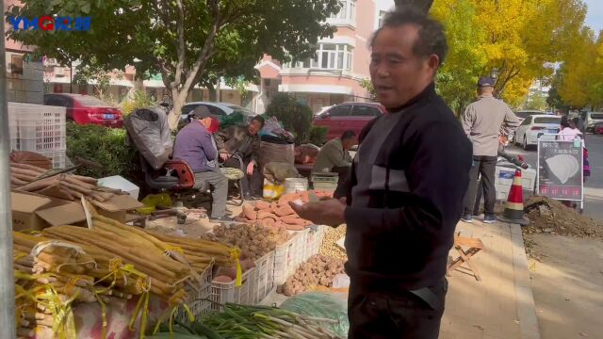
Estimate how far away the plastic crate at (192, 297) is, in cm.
351.2
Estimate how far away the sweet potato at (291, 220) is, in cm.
605.1
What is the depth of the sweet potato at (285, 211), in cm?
623.0
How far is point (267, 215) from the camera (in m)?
6.236
